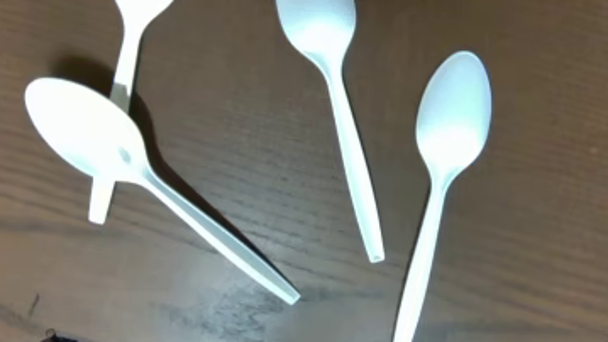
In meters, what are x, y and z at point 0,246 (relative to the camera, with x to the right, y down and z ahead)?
(-0.160, 0.040, 0.299)

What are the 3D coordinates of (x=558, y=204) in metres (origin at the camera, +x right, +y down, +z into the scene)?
(0.134, 0.017, 0.283)

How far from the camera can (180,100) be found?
0.926 feet

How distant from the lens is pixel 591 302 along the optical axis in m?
0.291

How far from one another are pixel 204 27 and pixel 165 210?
9.6 centimetres

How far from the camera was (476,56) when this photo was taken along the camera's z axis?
0.893ft

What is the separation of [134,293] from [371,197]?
13.7cm

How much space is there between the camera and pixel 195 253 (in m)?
0.295

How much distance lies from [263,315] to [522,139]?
0.166 metres

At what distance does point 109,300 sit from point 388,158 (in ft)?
0.551

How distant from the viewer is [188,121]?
0.284 metres

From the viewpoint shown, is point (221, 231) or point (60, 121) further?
point (221, 231)

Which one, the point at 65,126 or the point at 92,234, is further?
the point at 92,234

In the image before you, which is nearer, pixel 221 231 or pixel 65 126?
pixel 65 126

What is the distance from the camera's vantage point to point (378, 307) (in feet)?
0.971

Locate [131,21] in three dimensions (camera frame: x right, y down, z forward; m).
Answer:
(-0.084, -0.073, 0.273)

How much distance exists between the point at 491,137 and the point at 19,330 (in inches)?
10.79

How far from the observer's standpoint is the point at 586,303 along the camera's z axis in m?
0.291

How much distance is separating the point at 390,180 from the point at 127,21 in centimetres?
15.3

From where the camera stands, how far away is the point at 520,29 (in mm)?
269

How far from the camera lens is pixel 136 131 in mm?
271
